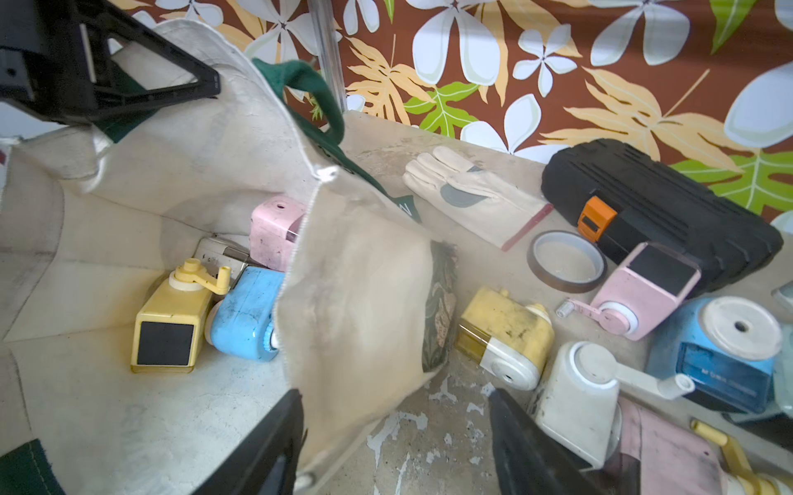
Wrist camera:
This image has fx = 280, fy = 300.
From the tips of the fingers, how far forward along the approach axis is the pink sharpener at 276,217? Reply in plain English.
For the fingertips to be even with the pink sharpener at 276,217, the arm must advance 8.3 inches.
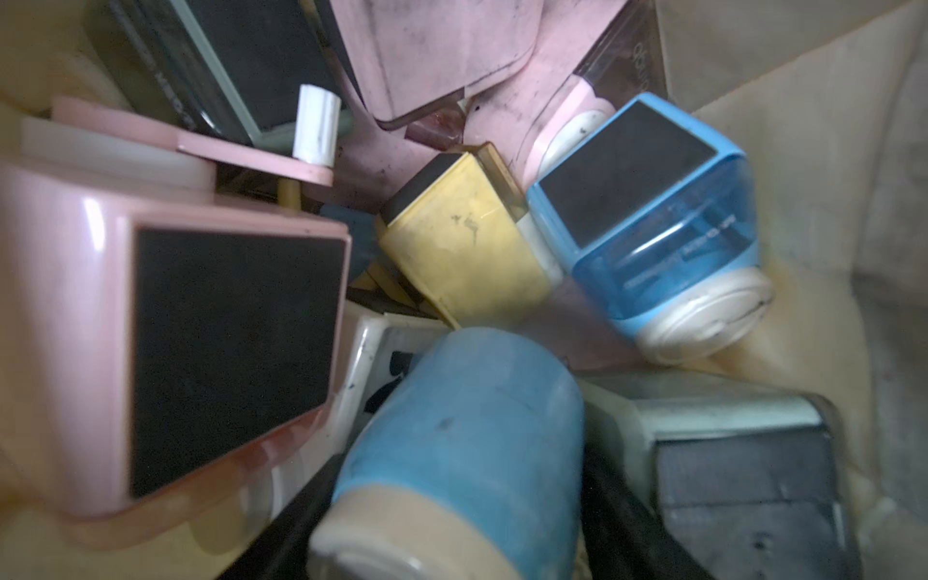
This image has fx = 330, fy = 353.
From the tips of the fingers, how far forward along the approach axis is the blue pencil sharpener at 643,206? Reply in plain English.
For the fingertips to be even with the blue pencil sharpener at 643,206, the arm must advance 1.4 inches.
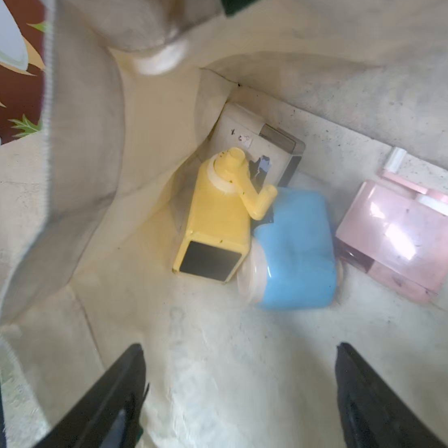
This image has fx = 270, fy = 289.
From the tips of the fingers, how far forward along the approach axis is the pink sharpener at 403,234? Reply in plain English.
For the fingertips to be even with the pink sharpener at 403,234, the arm must advance 4.2 inches.
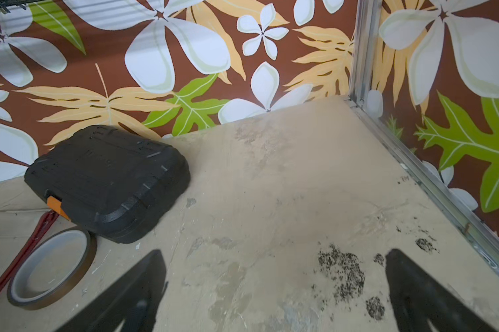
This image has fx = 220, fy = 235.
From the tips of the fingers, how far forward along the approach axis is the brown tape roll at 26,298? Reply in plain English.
For the fingertips to be even with the brown tape roll at 26,298, the arm must advance 3.8 inches.
